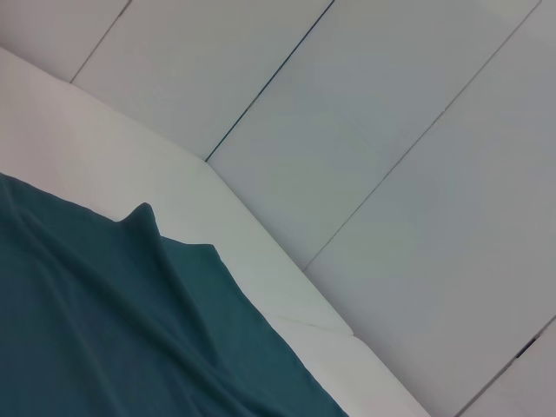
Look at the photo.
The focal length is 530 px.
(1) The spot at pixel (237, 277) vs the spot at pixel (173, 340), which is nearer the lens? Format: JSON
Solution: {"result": "spot at pixel (173, 340)"}
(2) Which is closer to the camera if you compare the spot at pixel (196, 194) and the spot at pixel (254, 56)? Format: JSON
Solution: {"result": "spot at pixel (196, 194)"}
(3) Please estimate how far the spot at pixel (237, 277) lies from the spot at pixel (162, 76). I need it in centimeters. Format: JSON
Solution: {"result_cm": 54.6}
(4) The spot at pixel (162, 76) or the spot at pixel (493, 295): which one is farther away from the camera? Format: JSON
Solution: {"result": "spot at pixel (162, 76)"}
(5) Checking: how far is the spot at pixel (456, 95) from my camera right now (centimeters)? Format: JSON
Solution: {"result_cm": 100.9}
